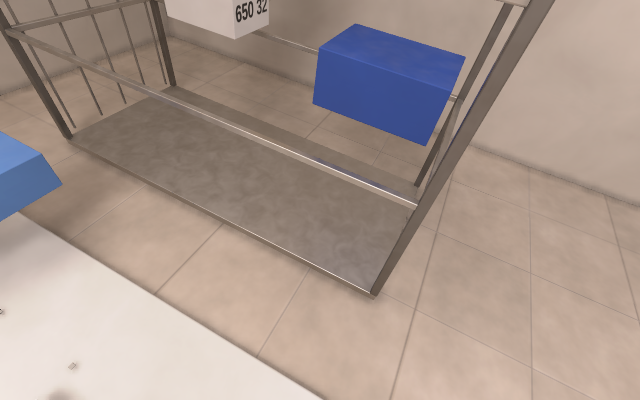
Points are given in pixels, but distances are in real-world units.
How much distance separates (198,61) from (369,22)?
3.496 ft

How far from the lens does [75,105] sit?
1.41 metres

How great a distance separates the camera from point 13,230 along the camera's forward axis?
929 mm

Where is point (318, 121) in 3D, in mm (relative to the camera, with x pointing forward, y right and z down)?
(1583, -8, -411)

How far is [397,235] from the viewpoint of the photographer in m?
1.09

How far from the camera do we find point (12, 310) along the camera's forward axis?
2.556ft

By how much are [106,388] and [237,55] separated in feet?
5.98

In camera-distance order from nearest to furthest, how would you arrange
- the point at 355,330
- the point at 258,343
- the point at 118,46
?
the point at 258,343 → the point at 355,330 → the point at 118,46

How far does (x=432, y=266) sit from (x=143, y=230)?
39.12 inches

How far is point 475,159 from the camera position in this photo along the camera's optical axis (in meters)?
1.53

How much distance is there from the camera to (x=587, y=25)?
1.13 m

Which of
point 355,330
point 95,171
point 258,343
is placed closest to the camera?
point 258,343

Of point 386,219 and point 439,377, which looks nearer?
point 439,377

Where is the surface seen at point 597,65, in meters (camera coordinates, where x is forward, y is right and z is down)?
(1.189, 1.091, -0.529)

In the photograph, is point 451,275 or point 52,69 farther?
point 52,69

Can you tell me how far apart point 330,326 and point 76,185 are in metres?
1.03

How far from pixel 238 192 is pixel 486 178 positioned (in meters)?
1.14

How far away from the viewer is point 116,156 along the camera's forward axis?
46.59 inches

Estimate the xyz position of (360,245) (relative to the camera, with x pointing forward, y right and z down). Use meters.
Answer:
(1.044, 0.140, 0.157)

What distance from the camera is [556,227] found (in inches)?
50.08

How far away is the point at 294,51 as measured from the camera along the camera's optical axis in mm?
1727

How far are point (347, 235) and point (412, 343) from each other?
0.39m

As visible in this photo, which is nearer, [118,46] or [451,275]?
[451,275]
